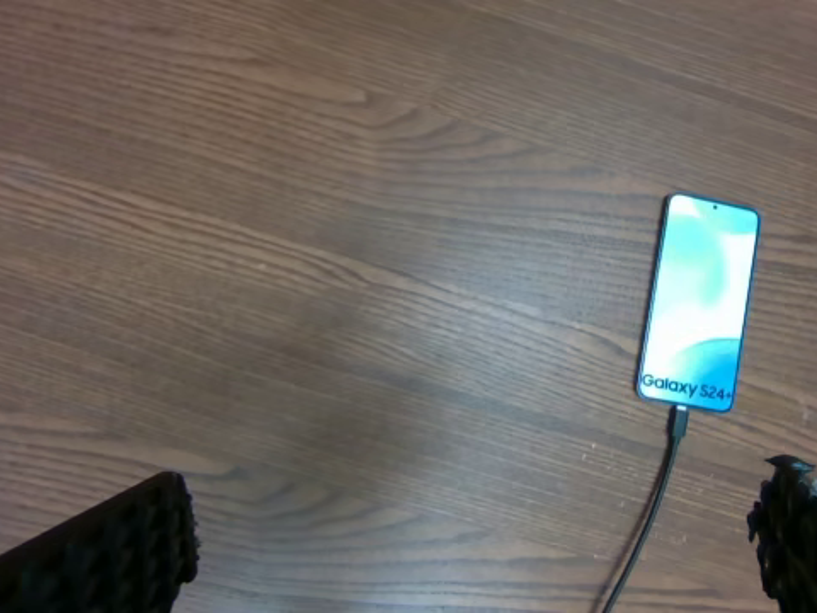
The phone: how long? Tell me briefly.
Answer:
Around 15.4 cm, longest side.
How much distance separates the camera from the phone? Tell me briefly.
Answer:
I'd estimate 40.9 cm.
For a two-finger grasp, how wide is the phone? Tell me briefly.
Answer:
Close to 7.5 cm.
